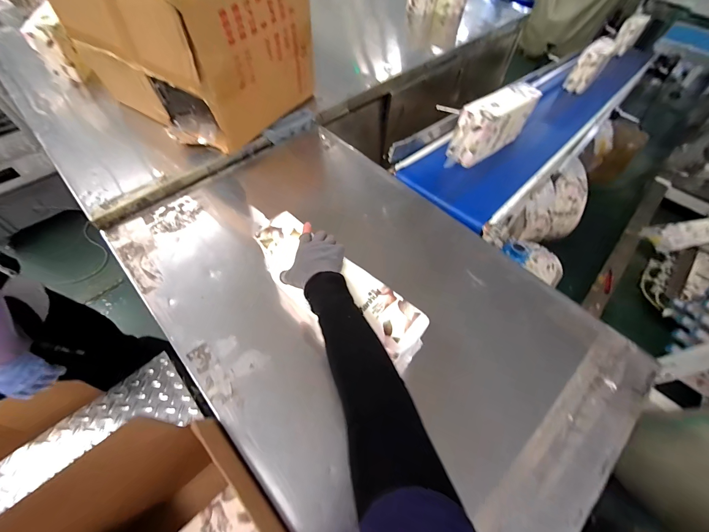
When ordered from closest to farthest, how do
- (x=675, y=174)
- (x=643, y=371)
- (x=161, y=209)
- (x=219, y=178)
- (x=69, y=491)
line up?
(x=69, y=491)
(x=643, y=371)
(x=161, y=209)
(x=219, y=178)
(x=675, y=174)

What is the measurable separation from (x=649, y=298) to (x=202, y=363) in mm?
1995

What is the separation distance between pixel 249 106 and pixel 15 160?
1454 mm

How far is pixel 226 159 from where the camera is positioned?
2.950 feet

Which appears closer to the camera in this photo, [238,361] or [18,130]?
[238,361]

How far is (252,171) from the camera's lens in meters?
0.964

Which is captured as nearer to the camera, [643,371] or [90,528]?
[90,528]

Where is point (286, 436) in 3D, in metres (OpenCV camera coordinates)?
(-0.123, 0.308, 0.552)

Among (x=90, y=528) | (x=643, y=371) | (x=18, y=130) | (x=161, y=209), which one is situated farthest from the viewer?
(x=18, y=130)

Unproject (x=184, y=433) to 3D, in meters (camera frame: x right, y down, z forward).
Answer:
(-0.326, 0.322, 0.586)

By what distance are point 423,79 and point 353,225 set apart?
880 millimetres

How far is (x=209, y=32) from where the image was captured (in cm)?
66.8

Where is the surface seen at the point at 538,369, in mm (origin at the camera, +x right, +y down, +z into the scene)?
(374, 211, 619)

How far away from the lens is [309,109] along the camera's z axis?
103.3cm

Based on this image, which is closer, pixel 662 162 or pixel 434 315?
pixel 434 315

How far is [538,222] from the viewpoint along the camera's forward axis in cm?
148.7

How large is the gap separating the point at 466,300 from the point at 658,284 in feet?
4.854

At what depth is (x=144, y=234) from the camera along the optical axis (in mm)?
778

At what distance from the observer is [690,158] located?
188.4 cm

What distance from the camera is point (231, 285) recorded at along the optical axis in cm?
72.8

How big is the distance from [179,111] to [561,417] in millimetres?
1285

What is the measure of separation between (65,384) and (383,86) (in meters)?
1.463

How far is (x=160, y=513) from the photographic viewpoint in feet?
2.104
